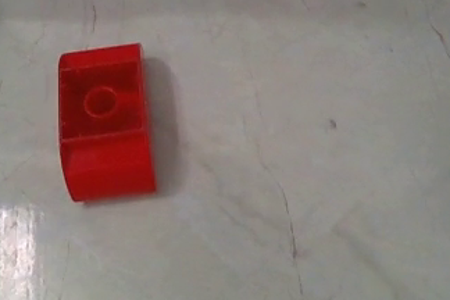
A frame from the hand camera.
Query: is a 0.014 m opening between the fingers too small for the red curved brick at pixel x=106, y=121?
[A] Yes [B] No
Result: A
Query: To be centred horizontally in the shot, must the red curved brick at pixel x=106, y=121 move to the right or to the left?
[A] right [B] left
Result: A
